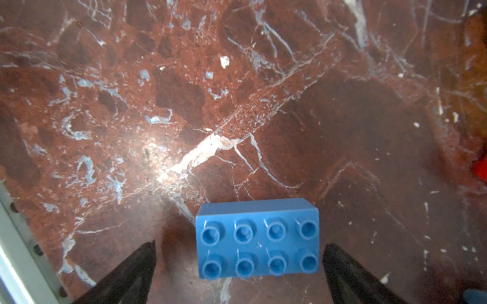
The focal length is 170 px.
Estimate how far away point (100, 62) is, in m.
0.099
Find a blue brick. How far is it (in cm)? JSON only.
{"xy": [257, 238], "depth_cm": 8.9}
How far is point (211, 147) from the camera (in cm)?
10.4
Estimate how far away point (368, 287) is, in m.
0.064
